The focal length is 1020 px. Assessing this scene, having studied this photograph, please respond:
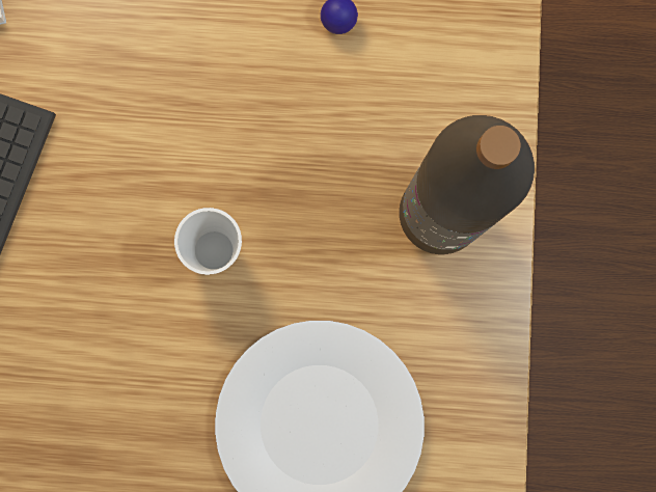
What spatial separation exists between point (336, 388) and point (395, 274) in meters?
0.133

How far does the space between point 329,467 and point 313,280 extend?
19.1 centimetres

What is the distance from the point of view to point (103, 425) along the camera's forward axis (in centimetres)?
103.2

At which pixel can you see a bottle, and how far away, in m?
(466, 184), 0.808 m

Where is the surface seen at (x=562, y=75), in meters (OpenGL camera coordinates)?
(0.458, 0.334, -2.009)

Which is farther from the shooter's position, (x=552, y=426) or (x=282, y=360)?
(x=552, y=426)

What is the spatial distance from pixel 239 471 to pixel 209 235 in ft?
0.799

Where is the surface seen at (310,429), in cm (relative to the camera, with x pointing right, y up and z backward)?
(-1.7, -18.6, -103.5)

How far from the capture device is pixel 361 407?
3.411 ft

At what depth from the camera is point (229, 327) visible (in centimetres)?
105.0

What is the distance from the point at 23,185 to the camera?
1049mm

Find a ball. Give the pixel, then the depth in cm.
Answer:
[338,15], 105.7 cm

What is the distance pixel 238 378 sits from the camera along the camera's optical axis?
3.379 feet

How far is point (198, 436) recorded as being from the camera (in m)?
1.034

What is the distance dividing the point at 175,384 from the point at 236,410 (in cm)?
6.9

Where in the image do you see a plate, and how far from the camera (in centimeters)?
[319,414], 103.7 centimeters

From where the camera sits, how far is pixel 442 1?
1103mm

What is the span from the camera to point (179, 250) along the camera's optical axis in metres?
0.982
